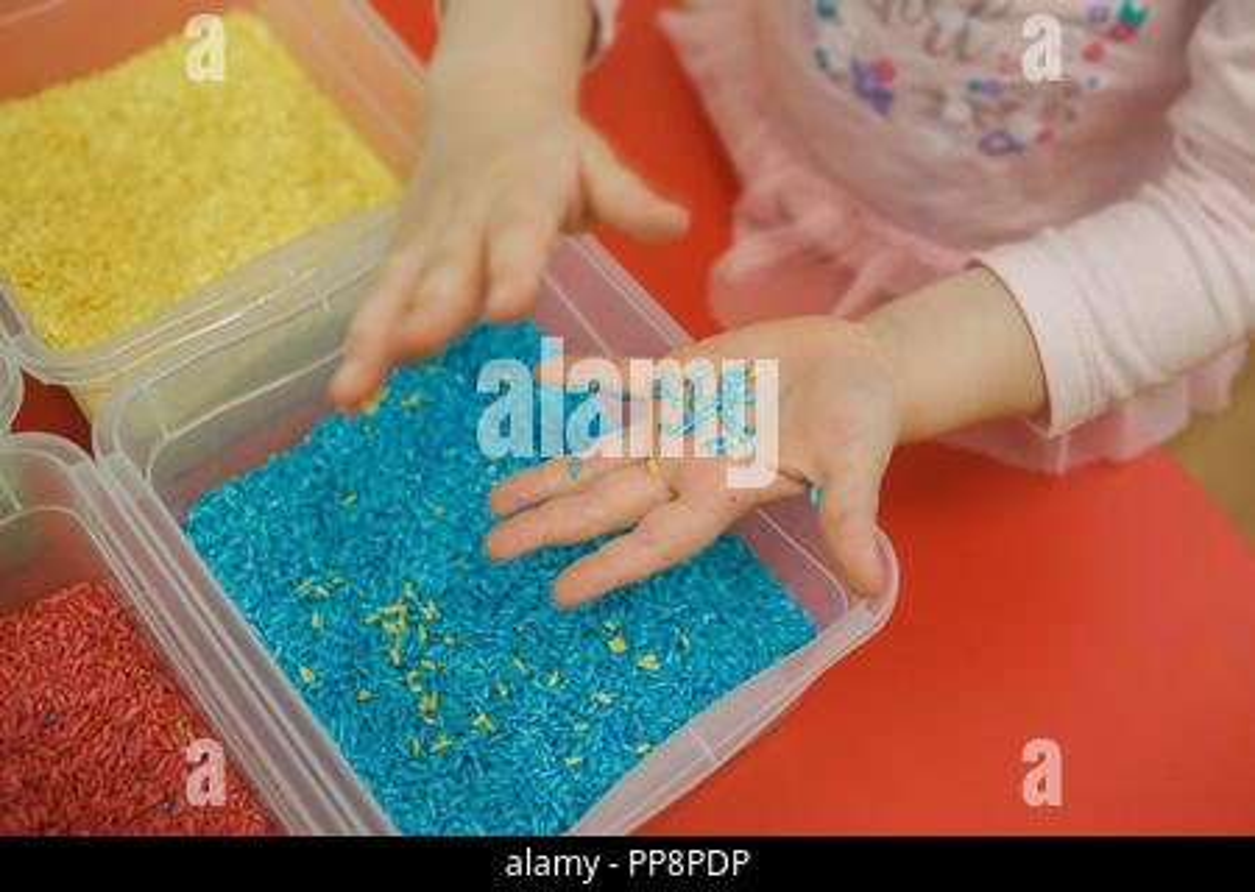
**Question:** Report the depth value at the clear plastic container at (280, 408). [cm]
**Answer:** 60.4 centimetres

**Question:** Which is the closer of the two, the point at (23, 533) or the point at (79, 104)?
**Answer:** the point at (23, 533)

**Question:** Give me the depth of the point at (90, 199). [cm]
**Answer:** 63.7 centimetres

